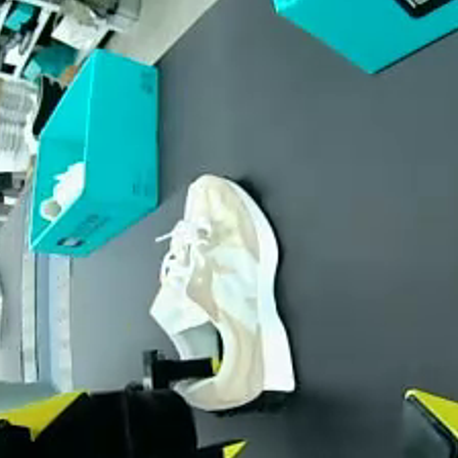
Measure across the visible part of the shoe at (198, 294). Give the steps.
Actual size ≈ 13.1 cm
Edge pixels: (154, 300), (274, 284)
Size in the image = sqrt((274 - 154)^2 + (300 - 284)^2) = 121 px
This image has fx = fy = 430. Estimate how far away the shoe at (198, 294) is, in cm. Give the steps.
Distance from the camera = focal length * actual size / size in the image = 430 * 13.1 / 121 = 46.6 cm
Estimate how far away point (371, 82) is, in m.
0.42
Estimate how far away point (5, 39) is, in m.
3.21
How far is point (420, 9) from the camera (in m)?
0.32
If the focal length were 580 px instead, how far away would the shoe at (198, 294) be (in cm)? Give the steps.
Distance from the camera = focal length * actual size / size in the image = 580 * 13.1 / 121 = 62.8 cm
